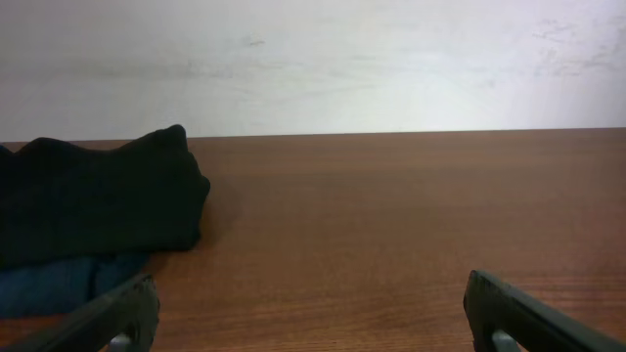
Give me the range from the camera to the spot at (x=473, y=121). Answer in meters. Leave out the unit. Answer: 0.653
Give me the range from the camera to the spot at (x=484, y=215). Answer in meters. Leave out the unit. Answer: 0.406
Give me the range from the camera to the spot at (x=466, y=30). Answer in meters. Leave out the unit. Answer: 0.557
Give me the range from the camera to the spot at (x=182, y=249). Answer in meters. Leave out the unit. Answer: 0.336
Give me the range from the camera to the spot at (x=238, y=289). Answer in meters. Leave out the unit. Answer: 0.302
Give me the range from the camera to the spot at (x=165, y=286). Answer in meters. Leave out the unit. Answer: 0.303
